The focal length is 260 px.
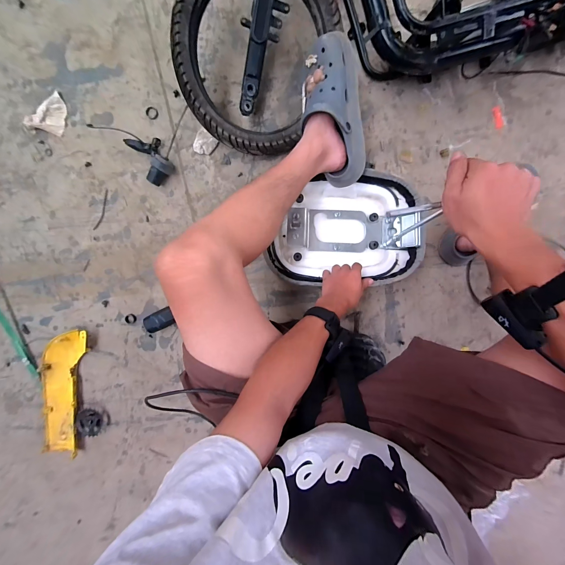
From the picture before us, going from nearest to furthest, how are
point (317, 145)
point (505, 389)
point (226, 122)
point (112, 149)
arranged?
1. point (505, 389)
2. point (317, 145)
3. point (226, 122)
4. point (112, 149)

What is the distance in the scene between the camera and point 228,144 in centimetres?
62.4

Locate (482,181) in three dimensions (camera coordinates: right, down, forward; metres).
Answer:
(0.226, -0.114, 0.296)

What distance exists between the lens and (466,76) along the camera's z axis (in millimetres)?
629

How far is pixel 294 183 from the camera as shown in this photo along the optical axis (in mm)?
482

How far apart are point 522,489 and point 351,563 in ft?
2.866

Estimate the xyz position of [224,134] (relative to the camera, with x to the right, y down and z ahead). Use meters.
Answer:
(-0.134, -0.341, 0.605)

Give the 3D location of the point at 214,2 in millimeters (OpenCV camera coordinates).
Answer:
(-165, -684, 639)

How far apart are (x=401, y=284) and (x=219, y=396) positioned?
1.755 ft

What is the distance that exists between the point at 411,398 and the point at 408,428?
0.133 feet

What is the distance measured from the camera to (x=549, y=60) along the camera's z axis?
0.620 meters

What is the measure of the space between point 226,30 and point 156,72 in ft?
0.674

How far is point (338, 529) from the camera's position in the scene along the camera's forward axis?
218 millimetres

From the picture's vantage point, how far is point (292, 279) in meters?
0.595

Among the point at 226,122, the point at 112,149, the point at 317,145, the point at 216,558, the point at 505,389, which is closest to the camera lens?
the point at 216,558

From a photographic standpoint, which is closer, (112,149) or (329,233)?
(329,233)

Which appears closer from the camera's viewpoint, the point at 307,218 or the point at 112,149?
the point at 307,218

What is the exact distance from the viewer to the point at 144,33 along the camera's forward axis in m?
0.658

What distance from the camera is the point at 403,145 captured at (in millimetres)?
654

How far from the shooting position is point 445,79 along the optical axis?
0.635 meters

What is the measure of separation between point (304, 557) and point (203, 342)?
24.8 centimetres

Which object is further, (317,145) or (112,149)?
(112,149)

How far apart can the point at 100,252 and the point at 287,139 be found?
1.889 feet
